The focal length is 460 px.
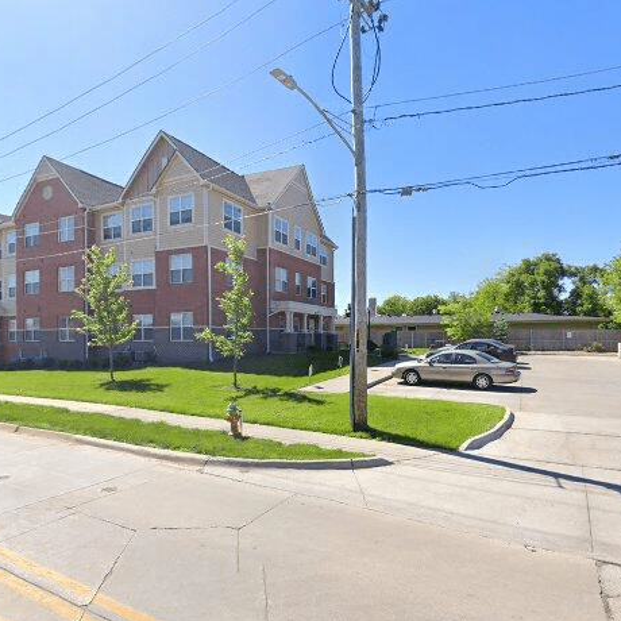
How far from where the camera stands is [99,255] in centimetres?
2218

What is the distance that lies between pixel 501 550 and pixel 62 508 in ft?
17.7

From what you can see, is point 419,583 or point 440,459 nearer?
point 419,583

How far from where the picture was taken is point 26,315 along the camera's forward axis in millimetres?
31732

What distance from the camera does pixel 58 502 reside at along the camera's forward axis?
19.9 feet

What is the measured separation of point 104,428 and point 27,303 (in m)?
25.8

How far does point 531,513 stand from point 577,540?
820mm

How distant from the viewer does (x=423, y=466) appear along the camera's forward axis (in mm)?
7826

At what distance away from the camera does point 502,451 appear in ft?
28.6

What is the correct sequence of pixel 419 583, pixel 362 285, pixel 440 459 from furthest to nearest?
1. pixel 362 285
2. pixel 440 459
3. pixel 419 583

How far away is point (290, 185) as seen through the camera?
31.3 m

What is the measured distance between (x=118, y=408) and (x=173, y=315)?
12670mm

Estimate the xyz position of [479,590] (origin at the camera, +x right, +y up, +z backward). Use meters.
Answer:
(1.50, -2.48, -3.81)

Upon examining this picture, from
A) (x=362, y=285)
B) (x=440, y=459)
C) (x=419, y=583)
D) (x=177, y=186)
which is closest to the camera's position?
(x=419, y=583)

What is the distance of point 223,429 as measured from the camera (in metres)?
10.6

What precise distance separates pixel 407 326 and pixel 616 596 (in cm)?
5196

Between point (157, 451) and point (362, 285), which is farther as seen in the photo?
point (362, 285)

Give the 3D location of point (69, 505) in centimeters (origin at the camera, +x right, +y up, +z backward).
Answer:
(-316, -258, -596)

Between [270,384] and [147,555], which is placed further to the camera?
[270,384]

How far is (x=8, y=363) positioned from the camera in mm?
32312

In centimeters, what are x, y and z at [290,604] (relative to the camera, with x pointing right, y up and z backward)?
(-16, -244, -363)

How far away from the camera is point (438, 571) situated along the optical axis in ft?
13.7

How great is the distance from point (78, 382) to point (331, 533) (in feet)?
60.5
